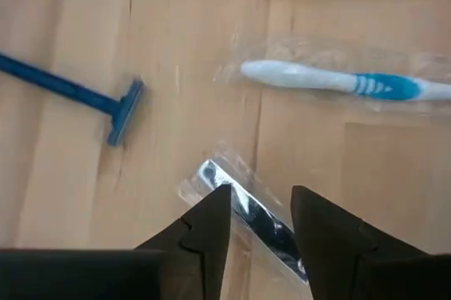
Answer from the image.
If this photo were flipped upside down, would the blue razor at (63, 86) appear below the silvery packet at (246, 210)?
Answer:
Yes
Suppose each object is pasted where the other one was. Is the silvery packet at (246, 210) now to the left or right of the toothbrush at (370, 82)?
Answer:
Right
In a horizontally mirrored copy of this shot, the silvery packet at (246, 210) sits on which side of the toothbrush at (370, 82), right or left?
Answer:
Right
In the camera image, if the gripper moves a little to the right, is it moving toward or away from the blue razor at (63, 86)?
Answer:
Away from
